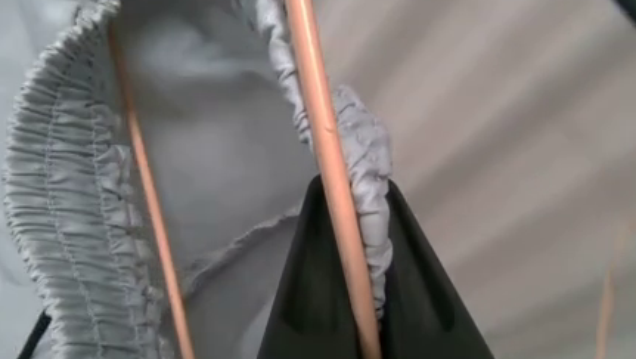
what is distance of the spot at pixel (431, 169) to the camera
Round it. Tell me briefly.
It's roughly 1.4 m from the lens.
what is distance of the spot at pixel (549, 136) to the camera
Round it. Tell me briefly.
It's roughly 1.1 m from the lens.
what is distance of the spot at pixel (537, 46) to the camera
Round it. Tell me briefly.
It's roughly 1.1 m from the lens.
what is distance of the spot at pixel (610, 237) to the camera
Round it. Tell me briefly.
It's roughly 1.0 m from the lens.
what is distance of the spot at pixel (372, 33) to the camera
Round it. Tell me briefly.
It's roughly 1.4 m from the lens.
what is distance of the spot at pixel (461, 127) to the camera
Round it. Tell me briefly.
It's roughly 1.3 m from the lens.
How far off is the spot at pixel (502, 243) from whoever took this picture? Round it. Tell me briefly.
Depth: 1.2 m.
